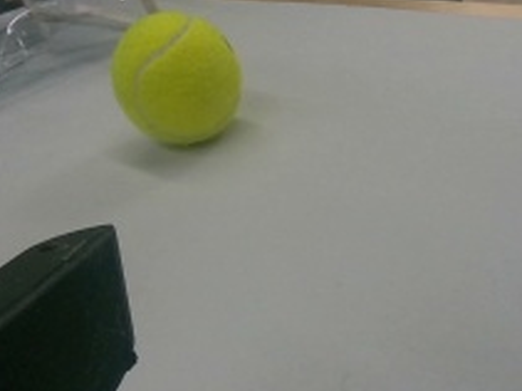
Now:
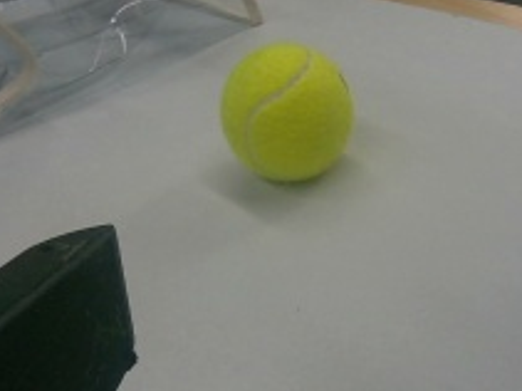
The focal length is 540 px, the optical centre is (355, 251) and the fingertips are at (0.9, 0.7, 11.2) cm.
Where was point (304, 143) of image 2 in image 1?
[192, 97]
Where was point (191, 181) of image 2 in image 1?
[94, 158]
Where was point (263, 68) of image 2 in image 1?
[144, 31]
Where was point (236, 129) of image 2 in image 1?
[126, 93]
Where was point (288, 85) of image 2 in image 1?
[169, 44]
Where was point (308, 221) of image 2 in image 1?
[205, 173]
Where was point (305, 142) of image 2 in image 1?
[193, 96]
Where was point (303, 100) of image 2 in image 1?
[185, 56]
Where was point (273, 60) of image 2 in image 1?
[154, 24]
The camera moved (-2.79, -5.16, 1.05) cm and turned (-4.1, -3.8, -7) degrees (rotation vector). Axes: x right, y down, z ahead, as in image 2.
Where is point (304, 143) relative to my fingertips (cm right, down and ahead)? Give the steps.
Same point in image 1: (192, 97)
Lens distortion: small
Corrected for the turn = (192, 97) rotated by (4.1, 3.8, 7) degrees = (249, 40)
Disparity in y = 40 - 143 = -103 px
Pixels from centre = 40 - 251 = -211 px
Depth = (focal length × move down - pixels from centre × move ahead) / disparity = (540 × (-5.16) - (-211) × 1.05) / (-103) = (-2786.4 - (-221.55)) / (-103) = -2564.85 / (-103) = 24.9 cm
Right of the camera = (x - centre x) × depth / focal length = (304 - 355) × 24.9 / 540 = -2.4 cm
Down from the camera = (y - centre y) × depth / focal length = (143 - 251) × 24.9 / 540 = -5.0 cm
Offset = (right, down, depth) - fingertips = (-2.4, -5.0, 24.9) - (0.9, 0.7, 11.2) = (-3.3, -5.7, 13.7) cm
Would closing now pinch that exact spot? no
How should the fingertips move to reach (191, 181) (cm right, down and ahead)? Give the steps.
Same point in image 1: (94, 158)
Lens distortion: small
Corrected for the turn = (94, 158) rotated by (4.1, 3.8, 7) degrees = (148, 92)
Disparity in y = 92 - 181 = -89 px
Pixels from centre = 92 - 251 = -159 px
Depth = (focal length × move down - pixels from centre × move ahead) / disparity = (540 × (-5.16) - (-159) × 1.05) / (-89) = (-2786.4 - (-166.95)) / (-89) = -2619.45 / (-89) = 29.4 cm
Right of the camera = (x - centre x) × depth / focal length = (191 - 355) × 29.4 / 540 = -8.9 cm
Down from the camera = (y - centre y) × depth / focal length = (181 - 251) × 29.4 / 540 = -3.8 cm
Offset = (right, down, depth) - fingertips = (-8.9, -3.8, 29.4) - (0.9, 0.7, 11.2) = (-9.8, -4.5, 18.2) cm
Would closing now pinch that exact spot? no
